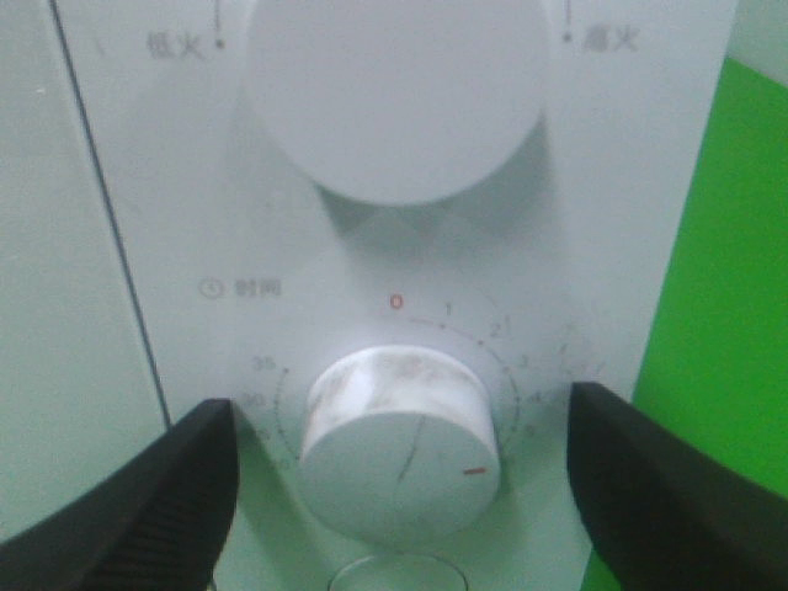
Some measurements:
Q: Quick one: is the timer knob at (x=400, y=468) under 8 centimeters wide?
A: yes
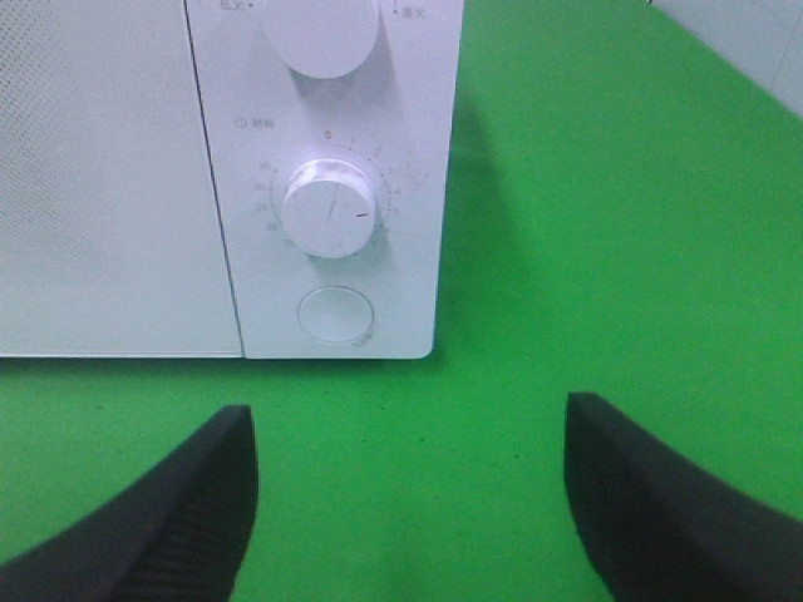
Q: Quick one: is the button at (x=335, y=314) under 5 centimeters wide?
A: yes
